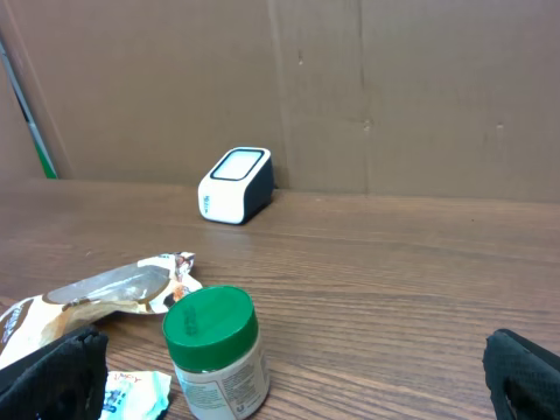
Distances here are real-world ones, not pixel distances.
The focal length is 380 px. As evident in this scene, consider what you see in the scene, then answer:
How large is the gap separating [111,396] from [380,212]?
41.9 cm

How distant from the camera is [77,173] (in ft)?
3.290

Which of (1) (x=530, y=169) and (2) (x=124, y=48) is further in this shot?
(2) (x=124, y=48)

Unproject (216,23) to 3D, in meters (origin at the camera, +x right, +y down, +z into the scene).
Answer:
(-0.105, -0.311, 0.637)

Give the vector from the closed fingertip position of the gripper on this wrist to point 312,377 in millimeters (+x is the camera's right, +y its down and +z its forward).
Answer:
(21, 105, 220)

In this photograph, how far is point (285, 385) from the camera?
0.312 m

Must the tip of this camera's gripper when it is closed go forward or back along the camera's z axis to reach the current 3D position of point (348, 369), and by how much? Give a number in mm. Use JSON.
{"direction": "forward", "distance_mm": 222}

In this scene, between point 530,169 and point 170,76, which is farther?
point 170,76

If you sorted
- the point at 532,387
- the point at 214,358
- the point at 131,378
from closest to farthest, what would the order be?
the point at 532,387 < the point at 214,358 < the point at 131,378

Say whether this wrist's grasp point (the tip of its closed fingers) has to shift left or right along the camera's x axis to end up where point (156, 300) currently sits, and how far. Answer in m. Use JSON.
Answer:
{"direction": "left", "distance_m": 0.122}

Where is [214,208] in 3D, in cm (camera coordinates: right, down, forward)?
(-10.2, -0.3, 60.2)

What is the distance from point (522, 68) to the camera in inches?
18.63

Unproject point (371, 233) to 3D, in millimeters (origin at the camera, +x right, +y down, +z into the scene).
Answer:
(127, 33, 518)

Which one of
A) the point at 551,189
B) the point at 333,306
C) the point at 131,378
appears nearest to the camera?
the point at 131,378

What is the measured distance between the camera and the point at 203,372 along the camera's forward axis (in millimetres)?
258

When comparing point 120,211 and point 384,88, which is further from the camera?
point 120,211

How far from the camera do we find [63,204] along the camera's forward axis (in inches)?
31.41

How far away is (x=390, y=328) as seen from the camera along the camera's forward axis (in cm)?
35.2

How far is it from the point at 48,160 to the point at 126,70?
44.0 cm

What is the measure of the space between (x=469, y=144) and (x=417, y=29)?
7.09 inches

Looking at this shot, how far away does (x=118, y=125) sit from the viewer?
0.859m

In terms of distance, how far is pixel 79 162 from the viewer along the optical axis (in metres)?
0.984

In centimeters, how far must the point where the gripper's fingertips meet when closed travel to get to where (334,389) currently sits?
23.6

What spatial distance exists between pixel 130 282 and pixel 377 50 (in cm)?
44.9

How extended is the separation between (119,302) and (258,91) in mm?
431

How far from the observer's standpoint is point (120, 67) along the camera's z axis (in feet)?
2.551

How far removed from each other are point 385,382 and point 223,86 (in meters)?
0.558
